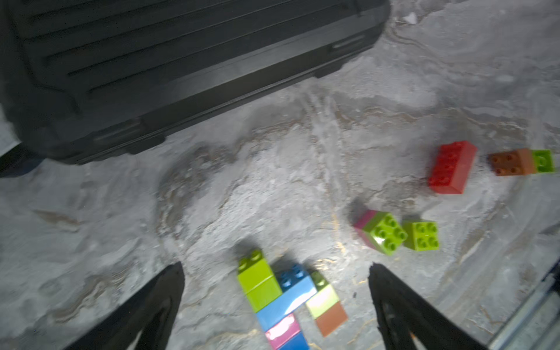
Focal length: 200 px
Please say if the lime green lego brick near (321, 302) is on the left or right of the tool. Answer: right
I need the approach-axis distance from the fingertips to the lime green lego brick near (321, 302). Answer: 5.9 centimeters
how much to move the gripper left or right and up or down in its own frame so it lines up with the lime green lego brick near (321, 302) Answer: 4.8 centimeters right; 12.3 centimeters down
